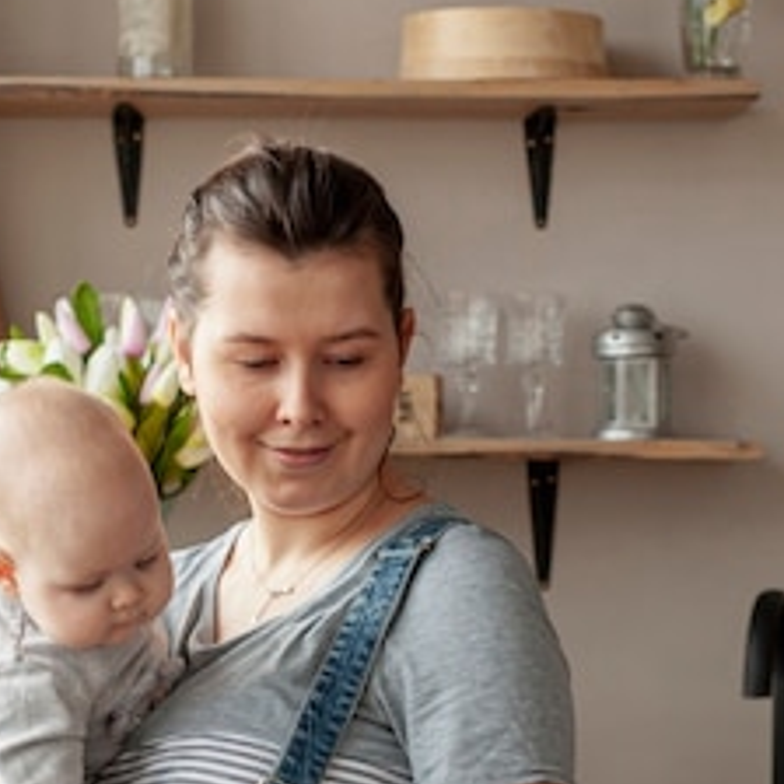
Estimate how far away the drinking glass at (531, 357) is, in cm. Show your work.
Edge pixels: (534, 295), (534, 436)
Actual span ≈ 17.4 cm
Apparent span = 436 - 295 = 141 px
Focal length ≈ 2940 px
Depth = focal length * actual span / apparent span = 2940 * 17.4 / 141 = 362.8 cm
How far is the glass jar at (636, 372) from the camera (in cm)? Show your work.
Edge pixels: (636, 303), (636, 441)
Actual span ≈ 16.9 cm
Apparent span = 441 - 303 = 138 px
Depth = focal length * actual span / apparent span = 2940 * 16.9 / 138 = 360.0 cm
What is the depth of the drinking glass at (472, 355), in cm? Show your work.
Edge pixels: (469, 294), (469, 433)
Actual span ≈ 17.2 cm
Apparent span = 433 - 294 = 139 px
Depth = focal length * actual span / apparent span = 2940 * 17.2 / 139 = 363.8 cm
